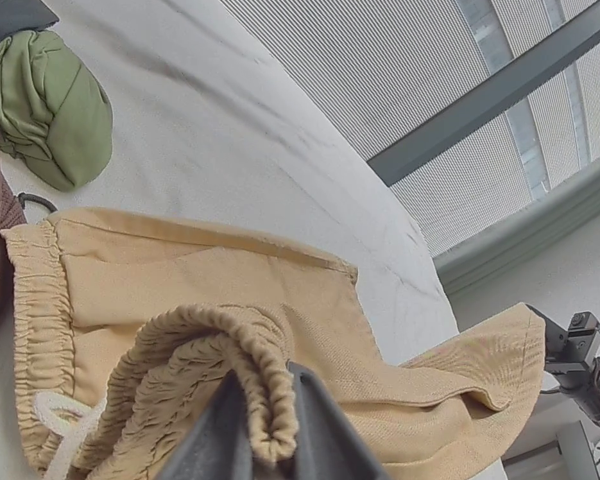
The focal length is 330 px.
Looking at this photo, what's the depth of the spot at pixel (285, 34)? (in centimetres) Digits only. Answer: 106.3
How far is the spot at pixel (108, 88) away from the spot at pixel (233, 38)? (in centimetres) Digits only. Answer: 56.1
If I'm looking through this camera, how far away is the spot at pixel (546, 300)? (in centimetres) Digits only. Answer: 175.7
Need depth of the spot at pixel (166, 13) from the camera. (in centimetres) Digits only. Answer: 46.3
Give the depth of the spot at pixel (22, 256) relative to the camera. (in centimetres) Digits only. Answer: 14.1
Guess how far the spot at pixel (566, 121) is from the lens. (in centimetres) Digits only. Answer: 137.4
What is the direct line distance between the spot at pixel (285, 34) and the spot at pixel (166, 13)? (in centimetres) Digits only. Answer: 72.1
